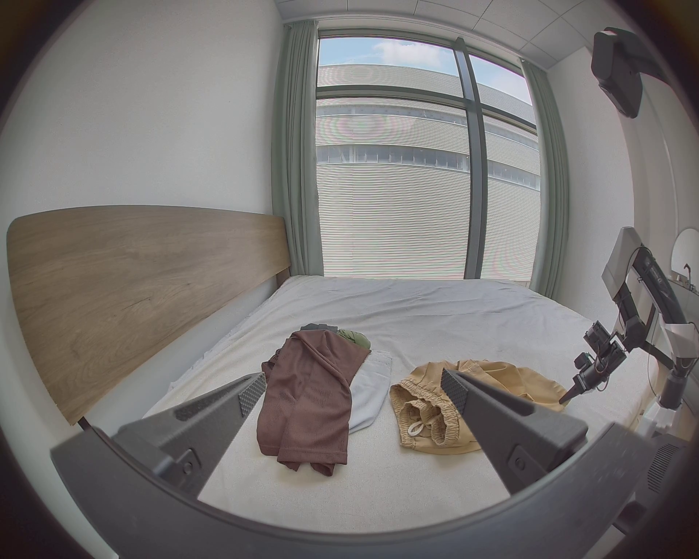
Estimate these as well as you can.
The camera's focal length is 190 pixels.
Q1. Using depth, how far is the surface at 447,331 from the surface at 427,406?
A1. 0.434 m

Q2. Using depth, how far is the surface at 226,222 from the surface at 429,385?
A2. 0.932 m

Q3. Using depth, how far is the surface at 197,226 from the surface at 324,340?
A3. 0.593 m

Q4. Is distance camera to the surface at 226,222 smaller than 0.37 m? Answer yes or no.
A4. No

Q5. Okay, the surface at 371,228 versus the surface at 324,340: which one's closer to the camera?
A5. The surface at 324,340

